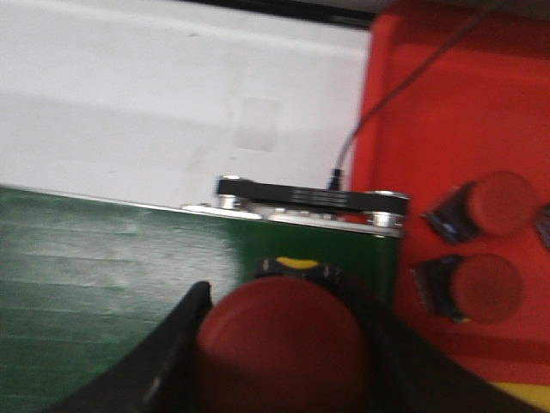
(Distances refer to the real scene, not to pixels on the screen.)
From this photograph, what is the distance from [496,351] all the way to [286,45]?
26.4cm

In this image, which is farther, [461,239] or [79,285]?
[461,239]

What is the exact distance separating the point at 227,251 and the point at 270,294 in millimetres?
151

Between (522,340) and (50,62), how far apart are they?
39.9 cm

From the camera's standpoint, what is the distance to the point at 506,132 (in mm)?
322

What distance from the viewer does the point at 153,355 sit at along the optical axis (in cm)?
7.8

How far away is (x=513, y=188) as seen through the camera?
237mm

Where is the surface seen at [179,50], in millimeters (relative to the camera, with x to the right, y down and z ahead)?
(-72, -114, 332)

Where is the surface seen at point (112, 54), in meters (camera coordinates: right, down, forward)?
(-0.124, -0.110, 0.330)

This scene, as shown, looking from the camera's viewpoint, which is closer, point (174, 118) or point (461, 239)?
point (461, 239)

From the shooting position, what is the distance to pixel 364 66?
33.1 cm

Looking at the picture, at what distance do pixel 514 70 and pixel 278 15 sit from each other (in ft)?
0.621

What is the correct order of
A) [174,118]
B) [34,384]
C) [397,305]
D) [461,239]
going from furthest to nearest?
[174,118], [397,305], [461,239], [34,384]

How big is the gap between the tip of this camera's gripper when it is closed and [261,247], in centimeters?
11.8

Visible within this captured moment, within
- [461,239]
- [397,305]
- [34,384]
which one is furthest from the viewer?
[397,305]

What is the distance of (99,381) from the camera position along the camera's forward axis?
0.070m

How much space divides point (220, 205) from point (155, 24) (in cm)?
17.2

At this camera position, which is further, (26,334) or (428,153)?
(428,153)

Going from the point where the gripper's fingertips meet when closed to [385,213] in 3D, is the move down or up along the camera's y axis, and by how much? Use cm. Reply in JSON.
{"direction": "up", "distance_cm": 2.2}

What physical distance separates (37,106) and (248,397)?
31.4 centimetres

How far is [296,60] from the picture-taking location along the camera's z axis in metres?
0.331

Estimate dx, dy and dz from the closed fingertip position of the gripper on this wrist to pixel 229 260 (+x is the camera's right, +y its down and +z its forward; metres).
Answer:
(-0.026, 0.003, 0.117)

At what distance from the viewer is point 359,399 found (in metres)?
0.081

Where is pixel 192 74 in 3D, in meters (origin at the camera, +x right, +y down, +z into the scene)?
(-0.061, -0.094, 0.328)

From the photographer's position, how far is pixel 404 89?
327 millimetres

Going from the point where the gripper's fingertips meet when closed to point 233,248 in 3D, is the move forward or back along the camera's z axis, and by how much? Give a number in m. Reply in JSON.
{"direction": "forward", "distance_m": 0.118}

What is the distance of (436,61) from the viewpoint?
33.1cm
